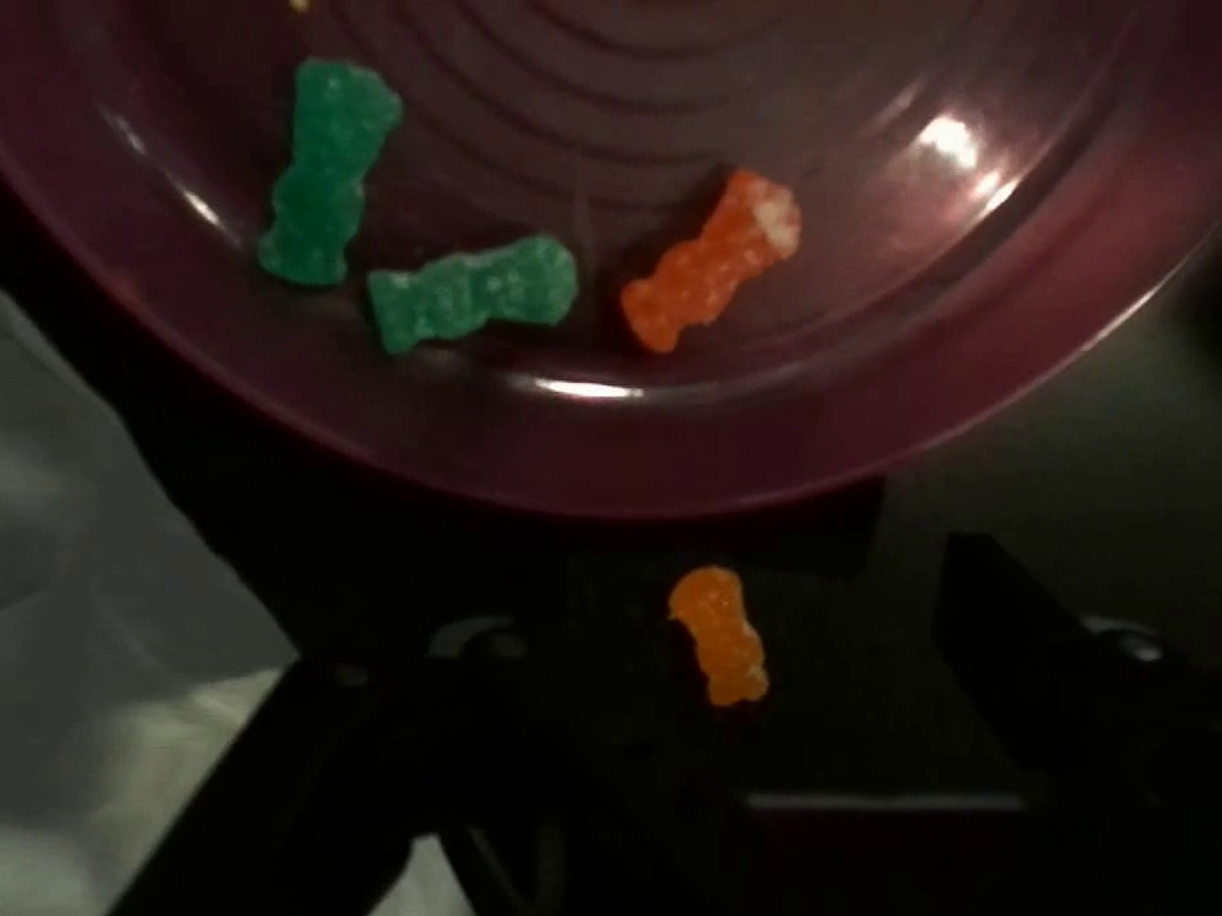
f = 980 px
Between the purple plate and the orange candy near (718, 638), the one lying at greater depth is the orange candy.
The estimated width of the orange candy near (718, 638) is 1.2cm.
The range from the camera to the red-orange candy near (713, 258) is 14.3cm.
Seen from the camera, the green candy near (330, 173) lies at a depth of 13.1cm.
